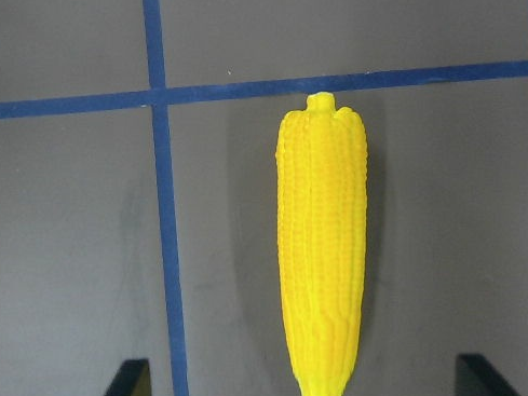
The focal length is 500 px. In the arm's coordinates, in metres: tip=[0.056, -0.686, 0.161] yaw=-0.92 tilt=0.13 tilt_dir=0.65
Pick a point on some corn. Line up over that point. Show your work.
Corn: at (321, 142)
Going straight down, the gripper lands at: (286, 300)
Error right in the picture ~ 0.019 m
Error up in the picture ~ 0.083 m
Picture right, in the arm's axes = (cos(yaw), sin(yaw)) = (cos(-0.92), sin(-0.92)) = (0.606, -0.796)
Picture up, in the arm's axes = (-sin(yaw), cos(yaw)) = (0.796, 0.606)
Move = error right * picture right + error up * picture up = 0.019 * (0.606, -0.796) + 0.083 * (0.796, 0.606) = (0.078, 0.035) m
Goal = tip + move = (0.056, -0.686) + (0.078, 0.035) = (0.134, -0.651) m
Length of the move = sqrt(0.078**2 + 0.035**2) = 0.085 m
Lined up already (within 0.02 m)? 0.085 >= 0.02, so no
